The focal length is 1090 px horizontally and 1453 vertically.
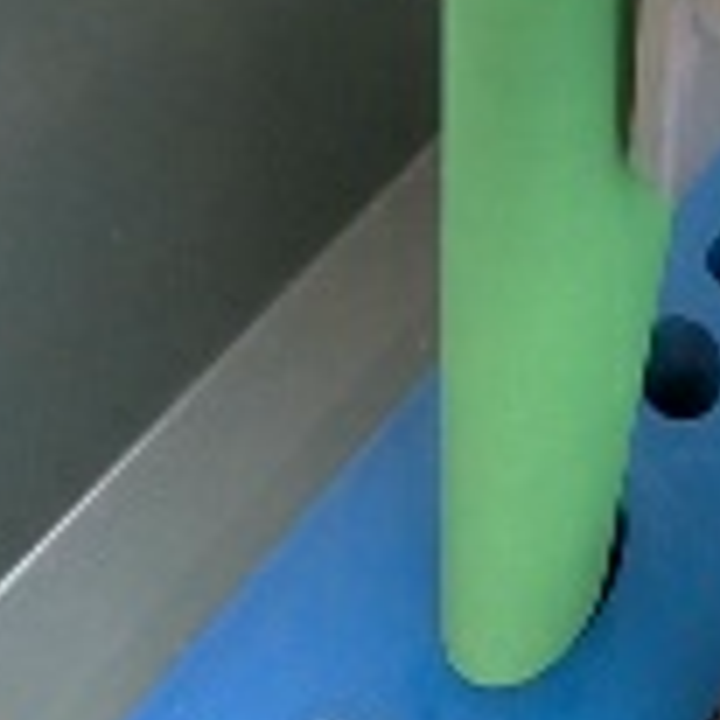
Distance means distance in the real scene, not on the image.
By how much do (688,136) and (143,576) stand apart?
21.8cm

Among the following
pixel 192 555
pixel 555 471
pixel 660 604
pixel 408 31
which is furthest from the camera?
pixel 408 31

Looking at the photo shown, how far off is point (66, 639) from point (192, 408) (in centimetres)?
5.7

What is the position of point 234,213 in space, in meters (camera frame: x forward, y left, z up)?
(0.322, 0.035, 0.032)

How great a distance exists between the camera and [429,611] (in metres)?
0.246

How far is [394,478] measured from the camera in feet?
0.849

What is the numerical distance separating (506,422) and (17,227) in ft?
0.512

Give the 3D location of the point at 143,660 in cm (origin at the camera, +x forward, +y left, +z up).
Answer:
(30.2, 5.5, -5.8)

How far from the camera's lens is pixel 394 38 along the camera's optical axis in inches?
13.18

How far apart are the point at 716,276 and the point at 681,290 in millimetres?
22

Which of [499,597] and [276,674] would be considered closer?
[499,597]

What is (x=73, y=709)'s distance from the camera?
0.981ft

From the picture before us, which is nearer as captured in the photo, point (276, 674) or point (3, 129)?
point (276, 674)

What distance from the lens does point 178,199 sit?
1.013ft

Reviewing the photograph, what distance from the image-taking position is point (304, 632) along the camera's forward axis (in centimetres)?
24.7

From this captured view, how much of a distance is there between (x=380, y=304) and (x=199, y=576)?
0.260ft

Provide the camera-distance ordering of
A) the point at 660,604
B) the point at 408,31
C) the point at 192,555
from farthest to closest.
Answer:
1. the point at 408,31
2. the point at 192,555
3. the point at 660,604

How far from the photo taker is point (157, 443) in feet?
1.071

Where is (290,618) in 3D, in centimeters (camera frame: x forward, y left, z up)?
(24.9, 1.4, -4.2)

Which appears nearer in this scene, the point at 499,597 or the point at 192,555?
the point at 499,597

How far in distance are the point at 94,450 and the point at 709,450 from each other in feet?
0.555

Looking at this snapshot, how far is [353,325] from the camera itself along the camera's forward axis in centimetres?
33.4

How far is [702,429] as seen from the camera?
254mm
